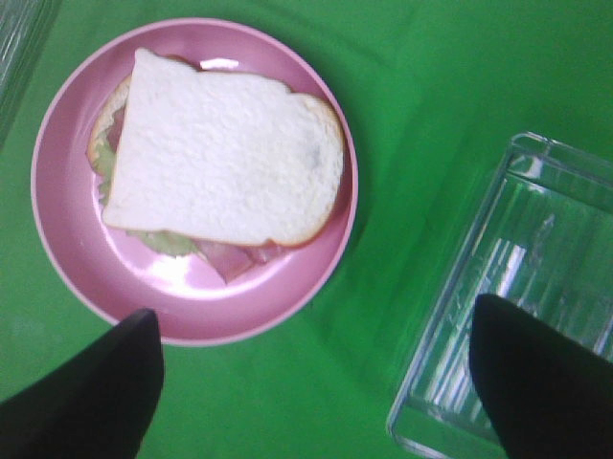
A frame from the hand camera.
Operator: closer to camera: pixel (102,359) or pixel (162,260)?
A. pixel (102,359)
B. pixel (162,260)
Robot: A
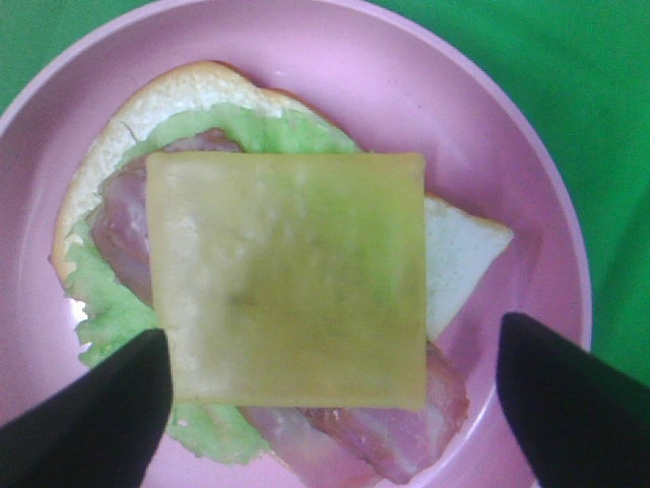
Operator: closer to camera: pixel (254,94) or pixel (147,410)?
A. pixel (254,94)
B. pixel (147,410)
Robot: B
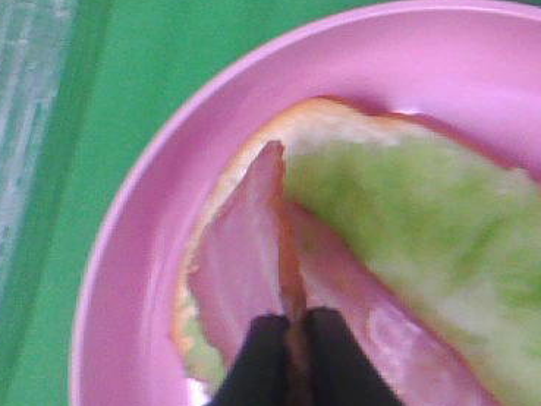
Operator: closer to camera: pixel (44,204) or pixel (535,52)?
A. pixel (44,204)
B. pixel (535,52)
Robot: B
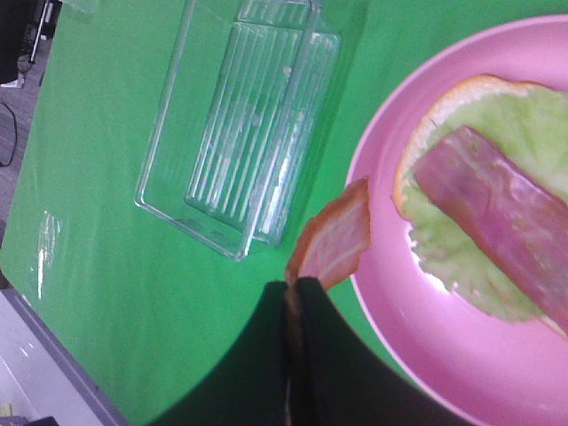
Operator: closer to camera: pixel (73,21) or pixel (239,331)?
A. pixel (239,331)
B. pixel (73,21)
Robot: A
